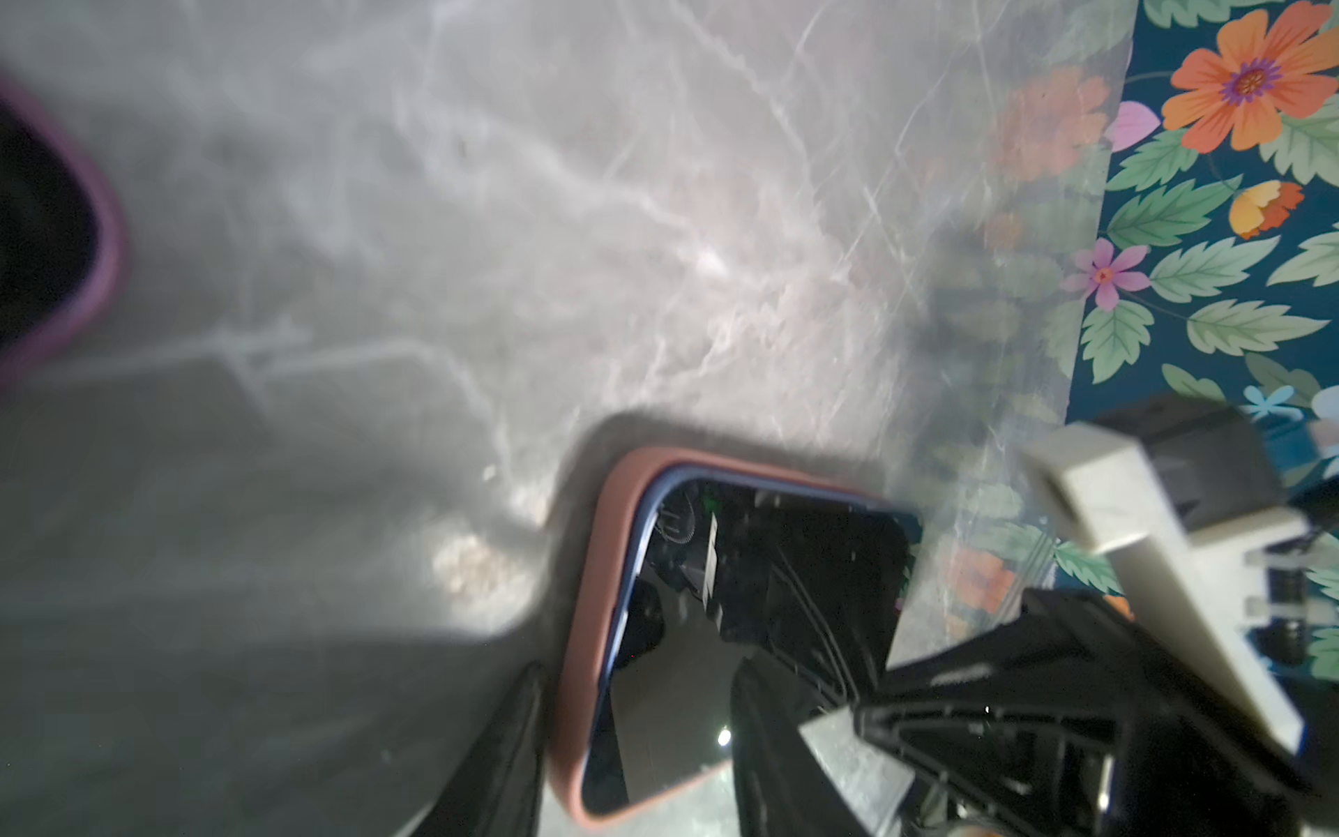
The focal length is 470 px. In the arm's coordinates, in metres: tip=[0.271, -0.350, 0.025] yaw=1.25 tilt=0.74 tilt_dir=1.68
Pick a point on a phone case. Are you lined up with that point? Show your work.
Phone case: at (591, 580)
Spot straight below the gripper: (639, 692)
Offset right in the image ≈ -0.006 m
Offset up in the image ≈ 0.021 m
Image right, in the arm's axes = (cos(yaw), sin(yaw)) = (cos(1.25), sin(1.25)) = (0.315, 0.949)
Image up, in the arm's axes = (-sin(yaw), cos(yaw)) = (-0.949, 0.315)
Move = offset right × image right + offset up × image up = -0.006 × (0.315, 0.949) + 0.021 × (-0.949, 0.315) = (-0.022, 0.001) m
Goal = tip + move = (0.271, -0.350) + (-0.022, 0.001) = (0.249, -0.349) m
Length of the move = √((-0.022)² + 0.001²) = 0.022 m
Lined up (within 0.02 m)? 0.022 ≥ 0.02, so no
